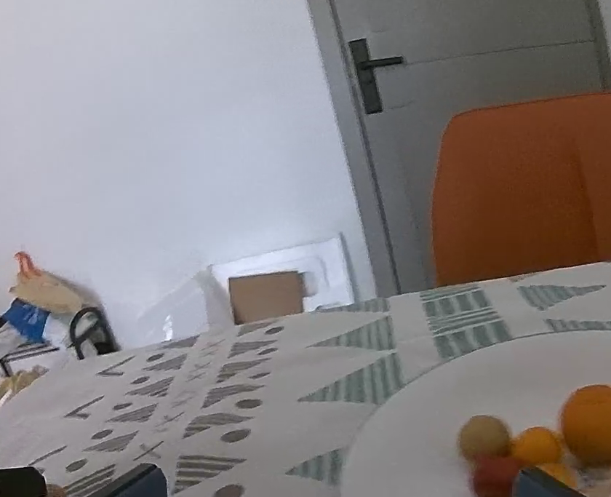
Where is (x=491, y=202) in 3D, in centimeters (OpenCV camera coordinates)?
(24.3, -6.6, 68.9)

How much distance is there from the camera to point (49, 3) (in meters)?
1.698

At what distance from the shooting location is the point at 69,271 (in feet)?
6.370

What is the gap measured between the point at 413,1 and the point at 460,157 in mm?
1056

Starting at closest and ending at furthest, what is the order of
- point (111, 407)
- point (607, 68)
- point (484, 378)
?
point (484, 378) → point (111, 407) → point (607, 68)

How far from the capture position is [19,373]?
1.901m

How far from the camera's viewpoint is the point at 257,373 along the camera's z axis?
42.6cm

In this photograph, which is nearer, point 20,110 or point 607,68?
point 607,68

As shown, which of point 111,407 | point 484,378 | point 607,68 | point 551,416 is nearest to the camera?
point 551,416

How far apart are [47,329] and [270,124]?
103.3 cm

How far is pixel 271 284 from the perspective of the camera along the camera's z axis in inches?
70.10

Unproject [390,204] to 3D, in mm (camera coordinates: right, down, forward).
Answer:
(265, -143, 1703)

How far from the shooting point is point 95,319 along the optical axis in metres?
1.908

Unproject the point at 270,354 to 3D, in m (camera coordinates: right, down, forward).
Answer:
(-0.030, 0.090, 0.461)

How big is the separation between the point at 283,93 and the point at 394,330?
136.4 cm

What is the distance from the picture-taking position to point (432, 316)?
45.0cm

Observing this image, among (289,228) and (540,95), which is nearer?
(540,95)

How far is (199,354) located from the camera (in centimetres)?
51.1

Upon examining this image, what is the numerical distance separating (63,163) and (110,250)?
0.374 metres

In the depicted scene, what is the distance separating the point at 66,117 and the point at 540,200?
1664mm

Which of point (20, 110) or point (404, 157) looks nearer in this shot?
point (404, 157)

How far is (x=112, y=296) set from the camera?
6.362ft

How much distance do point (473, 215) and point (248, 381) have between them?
0.401 metres
